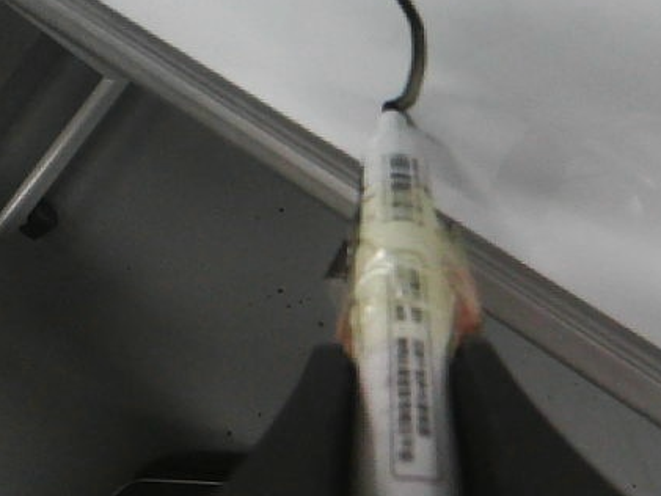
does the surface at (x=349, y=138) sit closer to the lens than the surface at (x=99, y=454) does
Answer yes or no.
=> yes
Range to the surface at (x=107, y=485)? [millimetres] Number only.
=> 1109
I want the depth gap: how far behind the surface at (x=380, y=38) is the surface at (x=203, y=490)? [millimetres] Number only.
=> 782
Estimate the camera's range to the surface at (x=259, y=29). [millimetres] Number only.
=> 184
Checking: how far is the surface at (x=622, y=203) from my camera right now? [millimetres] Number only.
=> 147
